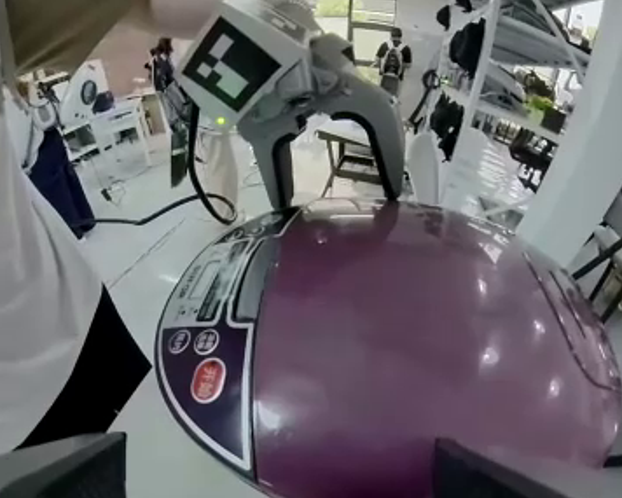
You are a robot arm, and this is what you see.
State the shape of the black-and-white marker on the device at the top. Square
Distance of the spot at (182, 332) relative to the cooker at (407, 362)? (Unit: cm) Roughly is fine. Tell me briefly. roughly 13 cm
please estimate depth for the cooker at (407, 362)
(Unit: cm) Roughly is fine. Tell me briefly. Depth: 11 cm.
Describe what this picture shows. A glossy rice cooker with a control panel sits in front of the camera, with a gripper bearing a black-and-white marker above it and a bright room with people and shelves behind.
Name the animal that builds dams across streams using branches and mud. The beaver
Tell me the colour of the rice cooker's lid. The lid is dark purple.
